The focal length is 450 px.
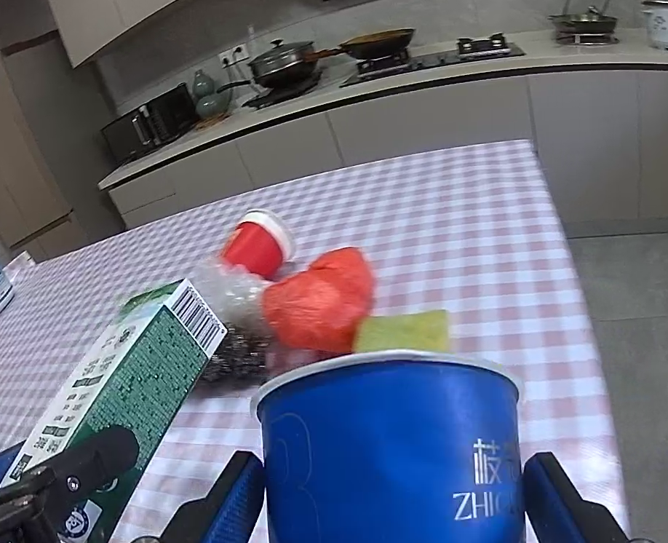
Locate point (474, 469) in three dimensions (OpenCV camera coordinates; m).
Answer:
(0.030, 0.042, 0.085)

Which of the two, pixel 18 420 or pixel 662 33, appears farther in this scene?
pixel 662 33

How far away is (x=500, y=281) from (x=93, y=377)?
0.283m

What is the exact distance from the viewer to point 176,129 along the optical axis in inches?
84.65

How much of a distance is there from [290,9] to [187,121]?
2.566 feet

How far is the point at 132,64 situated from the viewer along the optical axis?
7.441 feet

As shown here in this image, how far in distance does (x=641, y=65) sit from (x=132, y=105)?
2635 mm

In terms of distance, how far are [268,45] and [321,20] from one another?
12.15 inches

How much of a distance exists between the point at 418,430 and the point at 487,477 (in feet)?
0.065

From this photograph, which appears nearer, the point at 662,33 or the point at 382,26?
the point at 662,33

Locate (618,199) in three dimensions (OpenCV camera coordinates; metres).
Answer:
(1.136, -0.339, 1.543)

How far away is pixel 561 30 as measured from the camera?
1514 mm

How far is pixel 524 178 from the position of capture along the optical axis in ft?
1.512

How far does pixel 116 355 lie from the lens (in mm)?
174

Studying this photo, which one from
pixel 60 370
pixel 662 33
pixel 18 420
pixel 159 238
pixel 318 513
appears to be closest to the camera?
pixel 318 513

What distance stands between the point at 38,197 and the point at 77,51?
2.653ft

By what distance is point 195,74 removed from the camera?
2.154 m

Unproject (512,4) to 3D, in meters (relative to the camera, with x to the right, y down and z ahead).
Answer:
(0.753, -1.266, 1.666)

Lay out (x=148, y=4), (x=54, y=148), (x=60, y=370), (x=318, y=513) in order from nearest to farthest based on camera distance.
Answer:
(x=318, y=513) → (x=60, y=370) → (x=148, y=4) → (x=54, y=148)

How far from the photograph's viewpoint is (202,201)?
2076mm

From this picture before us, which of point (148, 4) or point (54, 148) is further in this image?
point (54, 148)

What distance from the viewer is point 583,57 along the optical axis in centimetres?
128.4

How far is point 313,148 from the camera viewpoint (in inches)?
70.38
